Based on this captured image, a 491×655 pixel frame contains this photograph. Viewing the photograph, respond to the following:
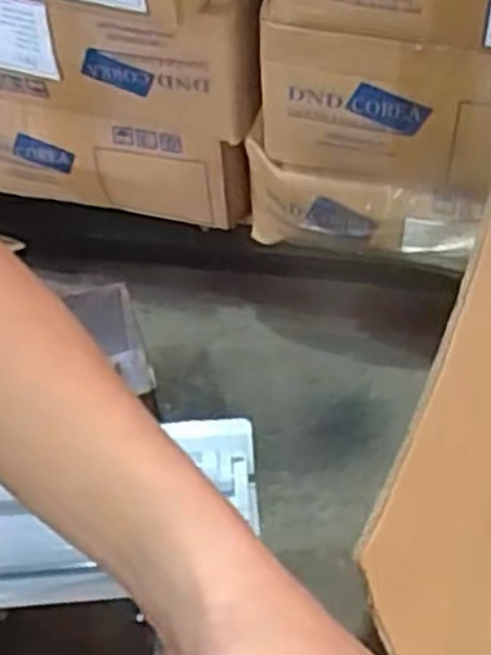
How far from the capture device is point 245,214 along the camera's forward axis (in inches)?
33.66

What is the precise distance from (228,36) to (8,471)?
436mm

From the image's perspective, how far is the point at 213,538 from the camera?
0.920 ft

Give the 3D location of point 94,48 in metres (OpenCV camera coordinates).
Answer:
(-0.118, -0.219, 0.710)

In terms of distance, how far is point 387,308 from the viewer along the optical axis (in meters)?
0.981

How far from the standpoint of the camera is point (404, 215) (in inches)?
29.63

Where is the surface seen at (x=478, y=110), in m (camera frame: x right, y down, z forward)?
(0.169, -0.158, 0.651)

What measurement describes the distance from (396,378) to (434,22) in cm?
42.0

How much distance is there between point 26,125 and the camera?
2.690 feet

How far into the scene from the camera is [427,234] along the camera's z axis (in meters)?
0.746

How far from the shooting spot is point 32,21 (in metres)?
0.706

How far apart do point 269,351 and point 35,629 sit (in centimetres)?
36.7

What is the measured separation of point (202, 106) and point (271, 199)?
0.335ft

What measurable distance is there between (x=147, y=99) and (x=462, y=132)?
0.256 meters

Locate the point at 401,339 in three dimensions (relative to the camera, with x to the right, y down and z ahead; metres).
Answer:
(0.163, 0.012, 0.951)

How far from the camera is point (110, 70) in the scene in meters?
0.728

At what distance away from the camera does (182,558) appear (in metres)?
0.277

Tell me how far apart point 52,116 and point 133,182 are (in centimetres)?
9.3
